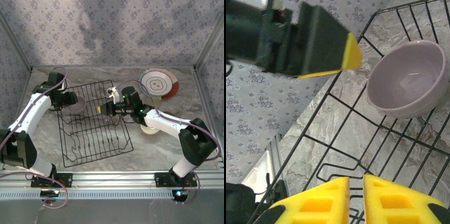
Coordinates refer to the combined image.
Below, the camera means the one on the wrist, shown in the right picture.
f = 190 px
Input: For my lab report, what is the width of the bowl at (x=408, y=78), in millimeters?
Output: Just about 114 mm.
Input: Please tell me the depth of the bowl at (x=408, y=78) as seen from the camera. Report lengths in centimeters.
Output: Around 29.7 cm.
